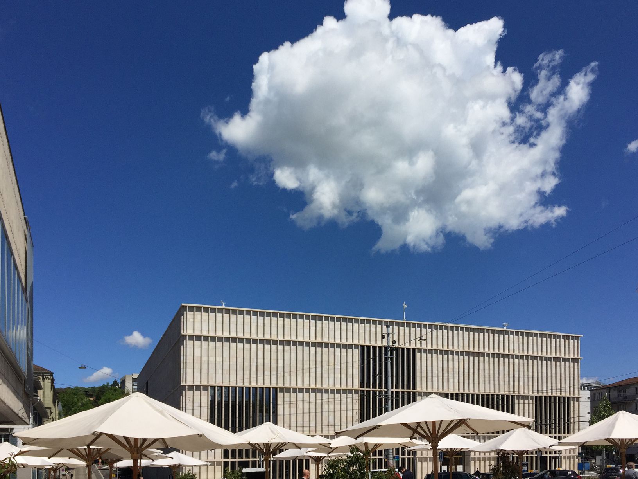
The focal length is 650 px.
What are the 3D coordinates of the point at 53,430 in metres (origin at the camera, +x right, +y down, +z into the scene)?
(-3.79, 2.72, 9.29)

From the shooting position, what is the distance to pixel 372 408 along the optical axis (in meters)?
48.0

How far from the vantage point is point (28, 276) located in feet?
90.0

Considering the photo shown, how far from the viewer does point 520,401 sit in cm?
5284

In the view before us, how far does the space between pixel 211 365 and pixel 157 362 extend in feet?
63.9

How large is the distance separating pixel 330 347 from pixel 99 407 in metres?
38.4

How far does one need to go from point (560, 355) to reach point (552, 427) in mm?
6062

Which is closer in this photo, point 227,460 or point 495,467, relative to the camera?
point 495,467

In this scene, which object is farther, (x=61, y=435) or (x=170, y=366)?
(x=170, y=366)

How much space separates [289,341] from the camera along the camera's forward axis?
46.7 meters

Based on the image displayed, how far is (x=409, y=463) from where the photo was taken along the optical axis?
49250 millimetres

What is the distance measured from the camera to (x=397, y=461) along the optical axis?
43438mm

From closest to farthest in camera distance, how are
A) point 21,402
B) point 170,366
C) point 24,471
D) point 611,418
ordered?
point 611,418 → point 21,402 → point 24,471 → point 170,366

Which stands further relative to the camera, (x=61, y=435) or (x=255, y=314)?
(x=255, y=314)

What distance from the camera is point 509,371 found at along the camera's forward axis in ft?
174

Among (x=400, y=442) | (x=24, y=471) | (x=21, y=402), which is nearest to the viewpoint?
(x=400, y=442)

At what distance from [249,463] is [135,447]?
3547 centimetres

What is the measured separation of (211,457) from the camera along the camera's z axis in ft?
138

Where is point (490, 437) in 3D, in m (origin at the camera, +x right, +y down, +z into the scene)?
(13.72, 15.85, 52.12)

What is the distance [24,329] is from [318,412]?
2551cm

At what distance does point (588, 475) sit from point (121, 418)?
62.4 metres

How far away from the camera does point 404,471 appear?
25078 millimetres

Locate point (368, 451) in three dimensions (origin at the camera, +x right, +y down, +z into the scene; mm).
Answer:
(1361, 5837, 17891)
